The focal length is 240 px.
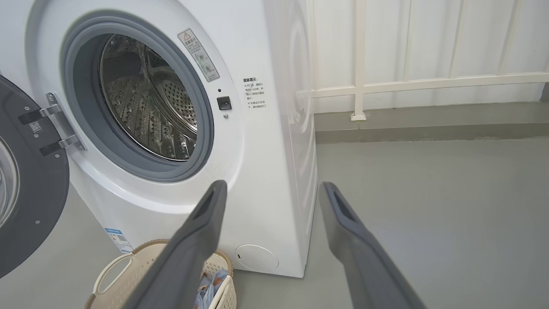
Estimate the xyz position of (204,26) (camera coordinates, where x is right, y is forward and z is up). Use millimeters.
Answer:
(-97, 314, 178)

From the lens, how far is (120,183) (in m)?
0.559

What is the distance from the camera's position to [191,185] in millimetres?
510

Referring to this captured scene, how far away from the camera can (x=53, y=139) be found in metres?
0.472

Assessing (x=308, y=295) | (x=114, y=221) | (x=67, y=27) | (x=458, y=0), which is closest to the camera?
(x=67, y=27)

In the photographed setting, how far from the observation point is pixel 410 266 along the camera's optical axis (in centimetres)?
56.1

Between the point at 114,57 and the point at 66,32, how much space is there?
13.8 cm

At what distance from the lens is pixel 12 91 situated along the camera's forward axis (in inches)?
16.05

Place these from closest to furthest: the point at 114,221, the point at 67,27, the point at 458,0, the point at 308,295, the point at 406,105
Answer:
the point at 67,27, the point at 308,295, the point at 114,221, the point at 458,0, the point at 406,105

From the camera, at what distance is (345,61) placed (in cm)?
103.5

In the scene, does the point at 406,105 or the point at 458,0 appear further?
the point at 406,105

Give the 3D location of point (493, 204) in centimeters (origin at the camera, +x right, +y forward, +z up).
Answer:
(63.5, 67.6, -14.4)

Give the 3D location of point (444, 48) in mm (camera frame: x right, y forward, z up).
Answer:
(697, 945, 434)

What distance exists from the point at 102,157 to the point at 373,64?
106.1 centimetres

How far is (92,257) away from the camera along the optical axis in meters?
0.740

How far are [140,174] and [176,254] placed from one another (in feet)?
1.773

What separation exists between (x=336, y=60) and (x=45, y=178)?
1068mm

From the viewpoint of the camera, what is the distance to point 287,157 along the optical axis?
40.2 centimetres

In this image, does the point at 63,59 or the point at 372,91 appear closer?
the point at 63,59

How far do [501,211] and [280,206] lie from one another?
2.146 ft

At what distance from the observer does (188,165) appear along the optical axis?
0.473 metres

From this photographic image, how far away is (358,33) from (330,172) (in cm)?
58.1

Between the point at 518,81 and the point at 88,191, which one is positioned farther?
the point at 518,81
